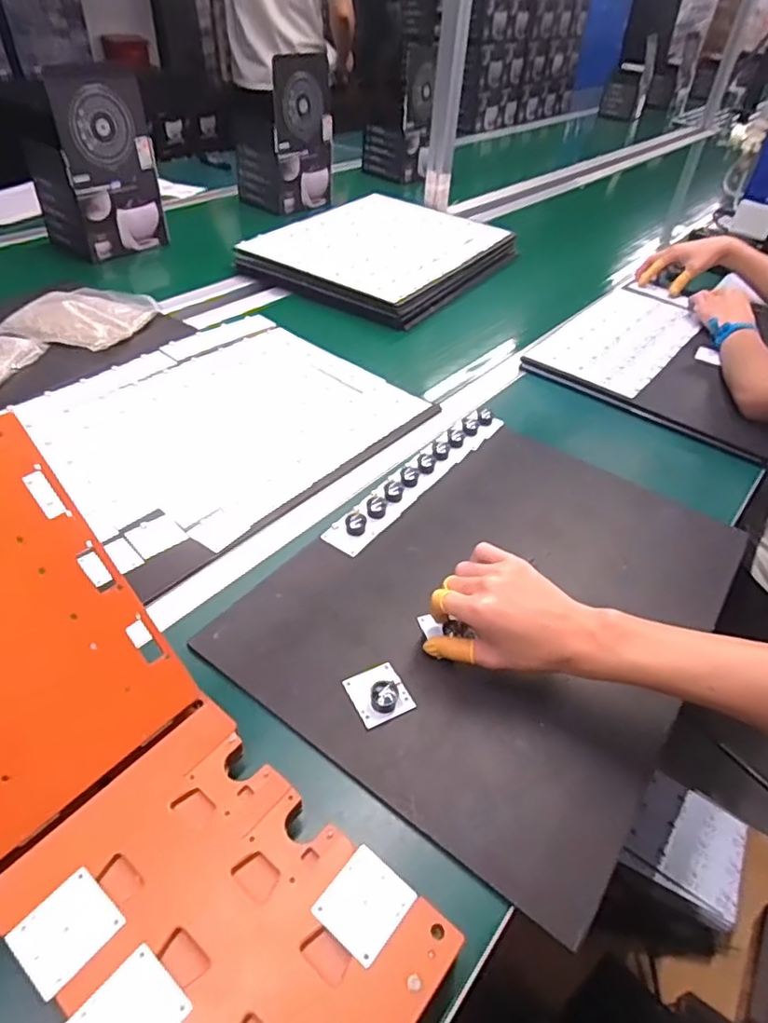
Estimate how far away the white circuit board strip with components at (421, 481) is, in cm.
71.1
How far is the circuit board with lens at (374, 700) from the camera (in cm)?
49.4
